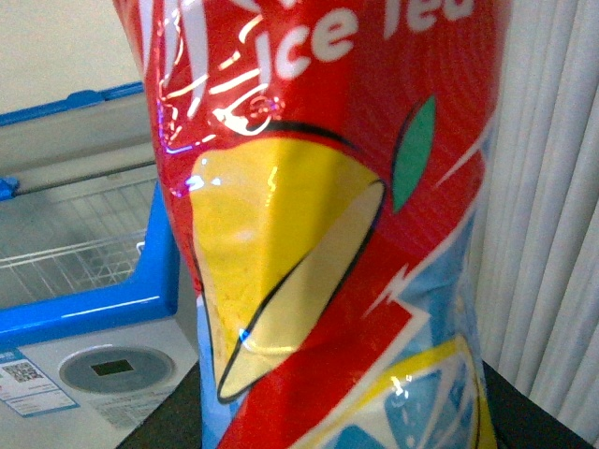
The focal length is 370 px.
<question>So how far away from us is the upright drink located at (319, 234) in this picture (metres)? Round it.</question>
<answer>0.06 metres.</answer>
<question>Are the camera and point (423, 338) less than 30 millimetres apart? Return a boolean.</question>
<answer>False</answer>
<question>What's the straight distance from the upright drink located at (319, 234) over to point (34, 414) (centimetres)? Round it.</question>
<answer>49 centimetres.</answer>
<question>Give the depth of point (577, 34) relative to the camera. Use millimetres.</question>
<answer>332 millimetres.</answer>
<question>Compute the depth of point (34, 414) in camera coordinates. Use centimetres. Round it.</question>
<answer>40 centimetres.</answer>
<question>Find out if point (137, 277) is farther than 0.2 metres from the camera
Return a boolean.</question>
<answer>True</answer>
